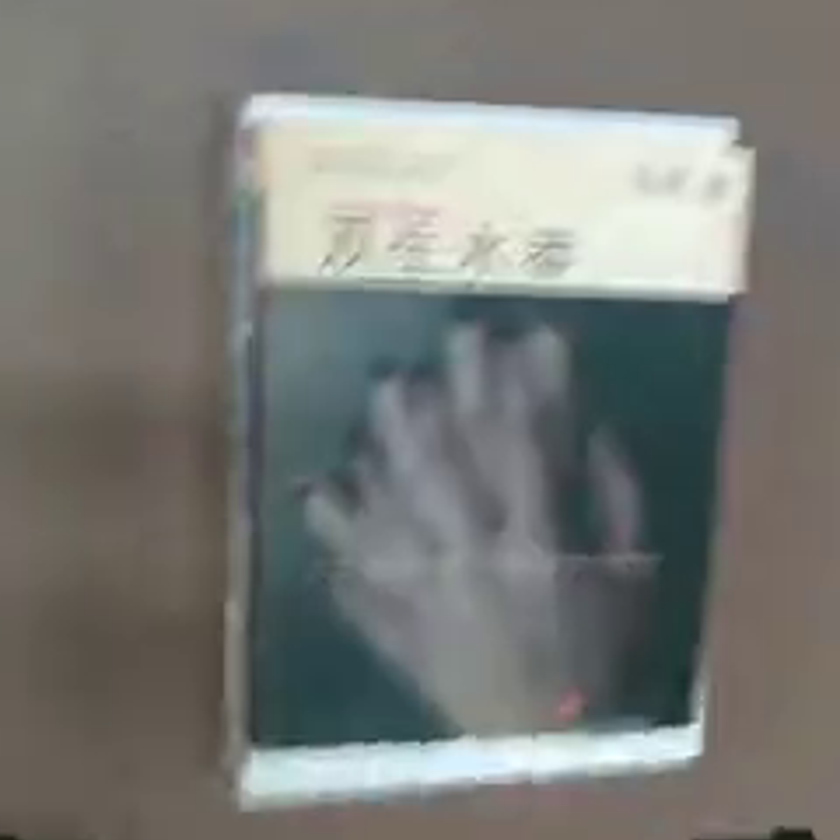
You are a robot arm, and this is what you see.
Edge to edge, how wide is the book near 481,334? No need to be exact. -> about 17 centimetres
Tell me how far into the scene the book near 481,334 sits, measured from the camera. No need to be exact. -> about 46 centimetres
